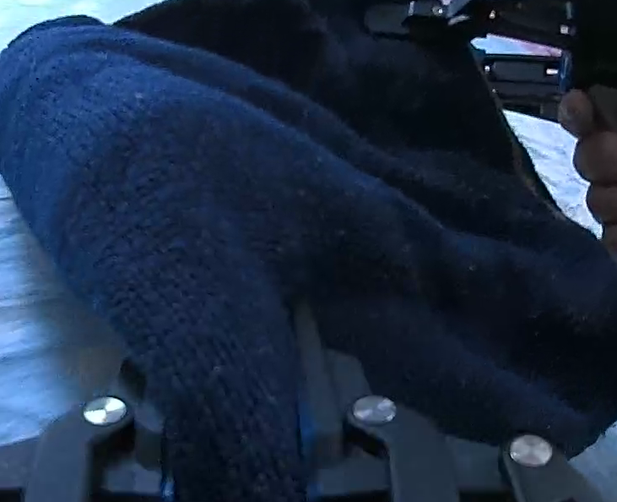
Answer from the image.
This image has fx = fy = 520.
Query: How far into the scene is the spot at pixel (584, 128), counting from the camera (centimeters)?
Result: It's about 18.9 centimeters away.
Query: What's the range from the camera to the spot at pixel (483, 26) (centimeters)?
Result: The camera is 19.0 centimeters from the spot at pixel (483, 26).
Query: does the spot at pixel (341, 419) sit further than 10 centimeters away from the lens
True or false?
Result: false
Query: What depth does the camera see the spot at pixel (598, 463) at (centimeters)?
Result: 22.3 centimeters.
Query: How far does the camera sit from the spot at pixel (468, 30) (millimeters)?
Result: 195 millimeters.
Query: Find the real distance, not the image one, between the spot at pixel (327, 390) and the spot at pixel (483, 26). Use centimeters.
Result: 16.9 centimeters
